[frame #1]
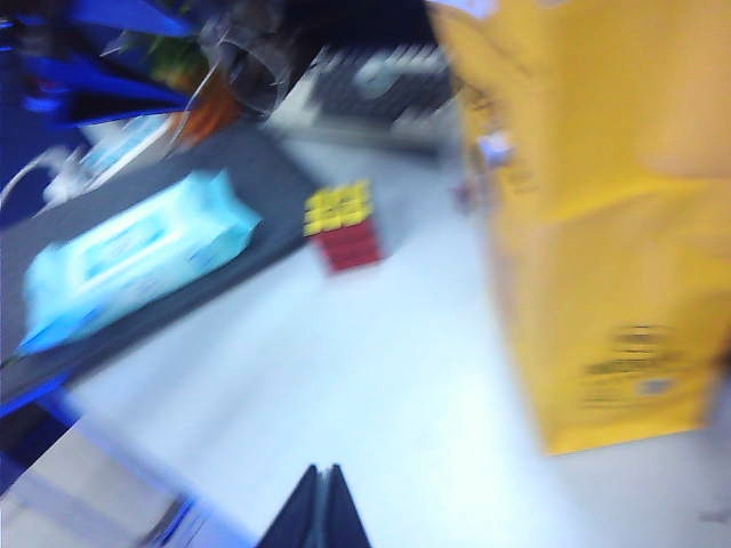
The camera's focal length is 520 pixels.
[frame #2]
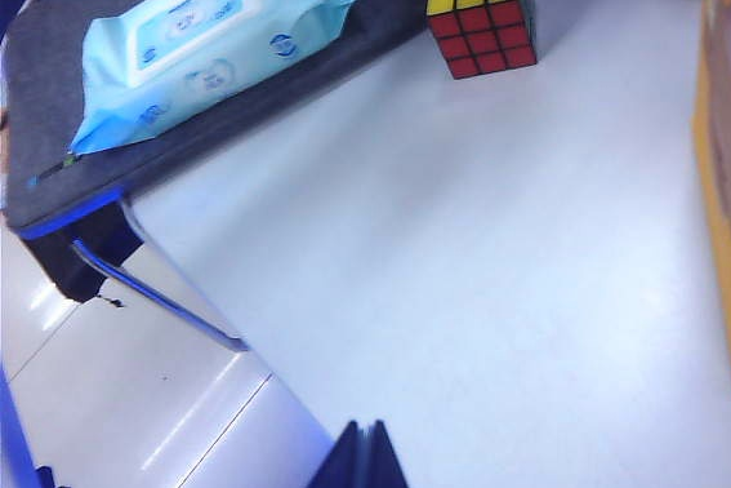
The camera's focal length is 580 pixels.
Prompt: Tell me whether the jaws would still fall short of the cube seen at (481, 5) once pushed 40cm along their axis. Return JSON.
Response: {"result": false}

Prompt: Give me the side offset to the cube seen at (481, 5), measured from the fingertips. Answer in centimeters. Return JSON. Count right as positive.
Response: {"right_cm": 4}

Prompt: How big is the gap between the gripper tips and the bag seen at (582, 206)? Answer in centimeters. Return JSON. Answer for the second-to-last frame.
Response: {"result_cm": 14}

